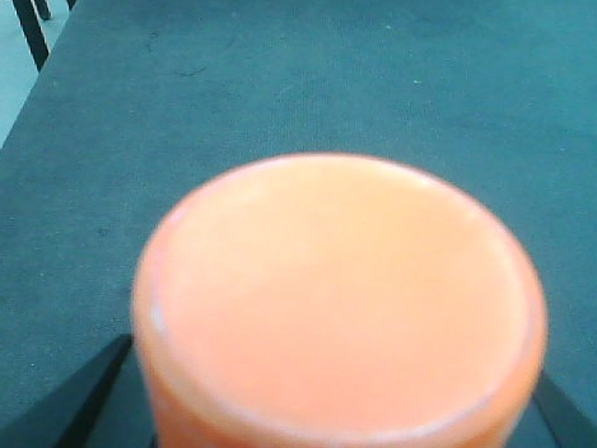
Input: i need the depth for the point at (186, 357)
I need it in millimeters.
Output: about 72 millimeters
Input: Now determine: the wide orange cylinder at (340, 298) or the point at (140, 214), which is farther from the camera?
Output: the point at (140, 214)
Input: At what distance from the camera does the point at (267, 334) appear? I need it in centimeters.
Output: about 7.5 centimeters
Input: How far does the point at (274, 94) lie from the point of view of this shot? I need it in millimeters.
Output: about 666 millimeters
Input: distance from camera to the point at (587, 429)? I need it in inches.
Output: about 3.5 inches
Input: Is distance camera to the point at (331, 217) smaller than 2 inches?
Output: no
